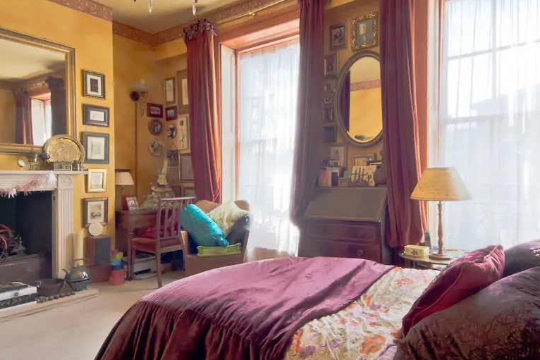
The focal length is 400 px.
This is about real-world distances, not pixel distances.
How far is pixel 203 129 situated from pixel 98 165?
48.8 inches

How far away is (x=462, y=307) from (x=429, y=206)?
2.23 metres

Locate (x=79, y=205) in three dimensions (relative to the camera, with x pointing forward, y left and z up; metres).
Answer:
(4.40, 2.06, -0.27)

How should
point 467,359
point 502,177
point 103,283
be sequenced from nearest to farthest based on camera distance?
point 467,359 < point 502,177 < point 103,283

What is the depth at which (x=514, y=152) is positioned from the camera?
111 inches

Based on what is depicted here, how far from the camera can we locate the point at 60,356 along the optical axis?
2.63 metres

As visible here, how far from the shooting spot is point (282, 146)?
4.34 metres

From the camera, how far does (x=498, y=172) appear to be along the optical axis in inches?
113

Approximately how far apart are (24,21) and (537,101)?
4.56 metres

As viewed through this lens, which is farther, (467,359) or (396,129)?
(396,129)

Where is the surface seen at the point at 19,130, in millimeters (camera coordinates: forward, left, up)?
(3985, 2439, 484)

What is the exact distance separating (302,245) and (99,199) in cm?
244

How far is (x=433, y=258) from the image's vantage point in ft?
8.73

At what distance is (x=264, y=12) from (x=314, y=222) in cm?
236

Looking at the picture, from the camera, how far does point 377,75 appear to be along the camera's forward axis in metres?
3.55

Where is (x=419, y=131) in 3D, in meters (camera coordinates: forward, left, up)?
(3.17, -1.22, 0.39)

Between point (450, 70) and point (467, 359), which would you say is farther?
point (450, 70)

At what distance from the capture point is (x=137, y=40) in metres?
5.33

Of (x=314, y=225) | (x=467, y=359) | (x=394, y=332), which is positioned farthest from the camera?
(x=314, y=225)

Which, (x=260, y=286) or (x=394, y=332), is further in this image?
(x=260, y=286)

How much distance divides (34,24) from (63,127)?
1.04 metres

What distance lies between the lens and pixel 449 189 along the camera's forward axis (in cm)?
254

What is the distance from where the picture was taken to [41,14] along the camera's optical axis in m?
4.10
